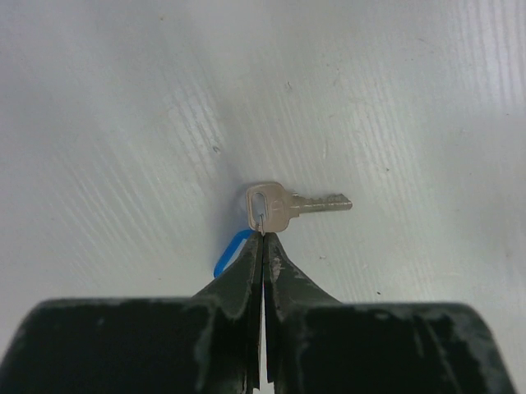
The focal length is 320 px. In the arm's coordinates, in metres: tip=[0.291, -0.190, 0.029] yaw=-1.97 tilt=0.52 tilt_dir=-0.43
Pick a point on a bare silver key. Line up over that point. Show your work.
Bare silver key: pixel (283, 205)
Where the gripper would land: (262, 225)
Error right in the picture ≈ 0.011 m
Error up in the picture ≈ 0.011 m
Picture right, in the arm's axes = (cos(yaw), sin(yaw)) = (cos(-1.97), sin(-1.97)) = (-0.389, -0.921)
Picture up, in the arm's axes = (-sin(yaw), cos(yaw)) = (0.921, -0.389)
Move = error right × picture right + error up × picture up = 0.011 × (-0.389, -0.921) + 0.011 × (0.921, -0.389) = (0.006, -0.014) m
Goal = tip + move = (0.291, -0.190) + (0.006, -0.014) = (0.297, -0.204) m
Distance to move = √(0.006² + (-0.014)²) = 0.015 m
Lined up before moving (within 0.02 m)? 0.015 < 0.02, so yes
